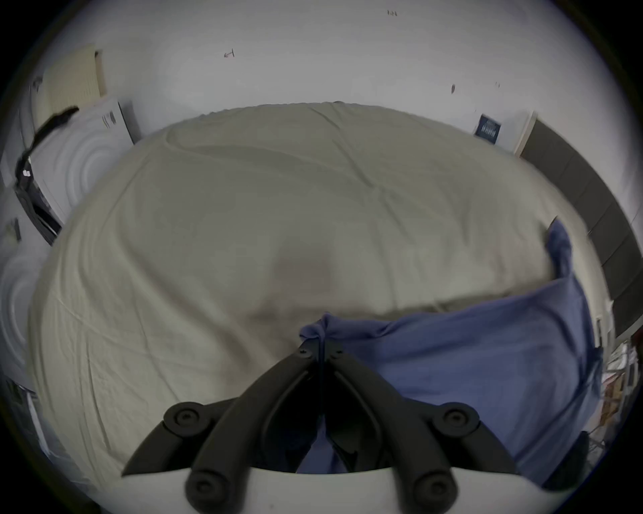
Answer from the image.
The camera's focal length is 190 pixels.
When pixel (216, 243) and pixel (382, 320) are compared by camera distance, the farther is pixel (216, 243).
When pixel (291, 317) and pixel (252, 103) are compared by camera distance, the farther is pixel (252, 103).
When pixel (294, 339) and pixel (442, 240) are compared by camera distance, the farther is pixel (442, 240).
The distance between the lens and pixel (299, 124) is 14 inches.
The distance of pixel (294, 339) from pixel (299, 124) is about 16 inches.
